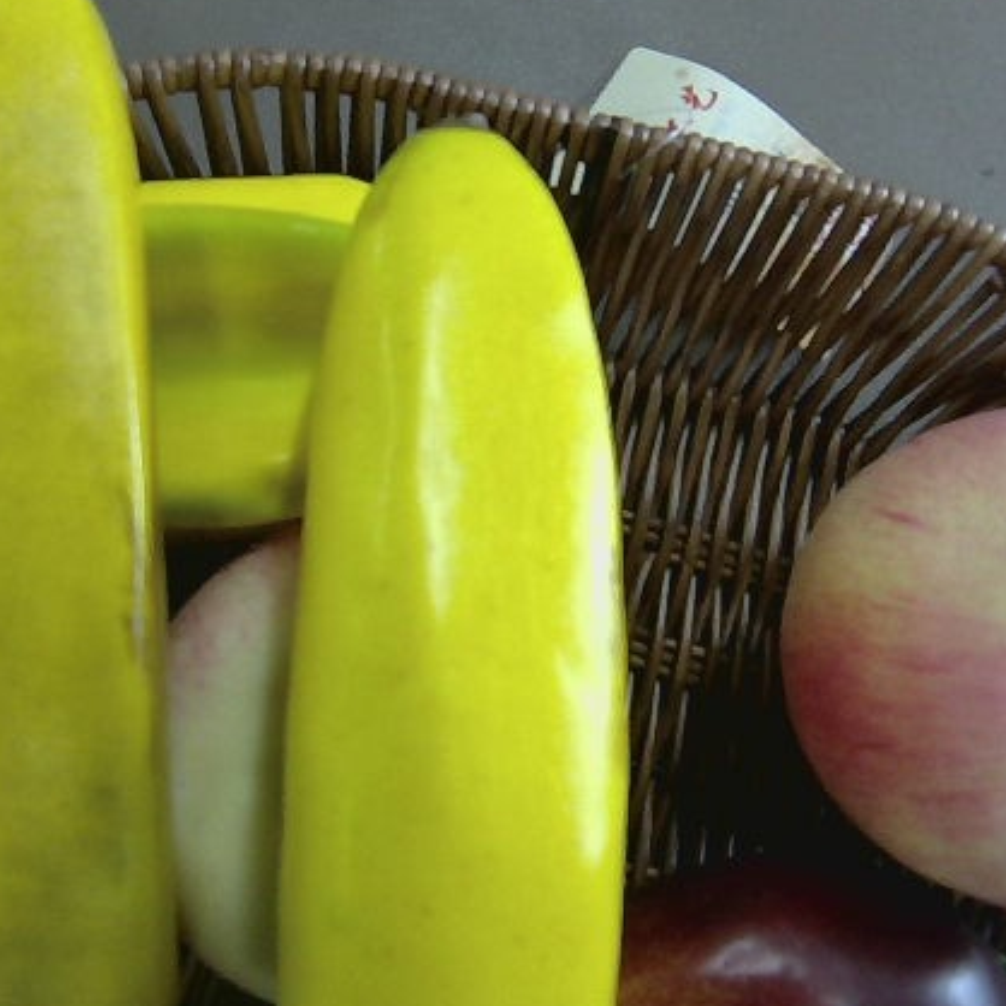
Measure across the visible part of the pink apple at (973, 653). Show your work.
Real size ≈ 7.6 cm
Edge pixels: (973, 417), (973, 894)
Apparent size = 894 − 417 = 477 px
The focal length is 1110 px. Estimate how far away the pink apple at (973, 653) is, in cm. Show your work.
Depth = focal length × real size ÷ apparent size = 1110 × 7.6 ÷ 477 = 17.7 cm
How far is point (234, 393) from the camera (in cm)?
17.1
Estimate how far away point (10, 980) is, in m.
0.124
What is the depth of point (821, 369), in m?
0.231
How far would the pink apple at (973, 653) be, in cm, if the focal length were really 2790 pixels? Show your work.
Depth = focal length × real size ÷ apparent size = 2790 × 7.6 ÷ 477 = 44.5 cm
